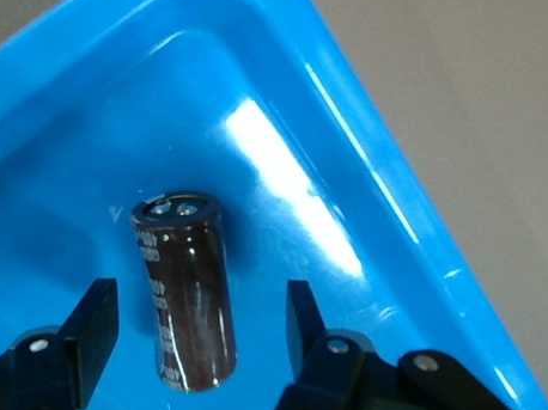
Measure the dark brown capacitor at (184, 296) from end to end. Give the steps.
Actual size ≈ 6.7 cm
Edge pixels: (173, 194), (195, 391)
Size in the image = √((195 − 173)² + (391 − 194)²) = 198 px
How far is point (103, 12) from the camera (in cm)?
12.0
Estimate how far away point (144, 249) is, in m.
0.144
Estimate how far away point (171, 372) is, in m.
0.154
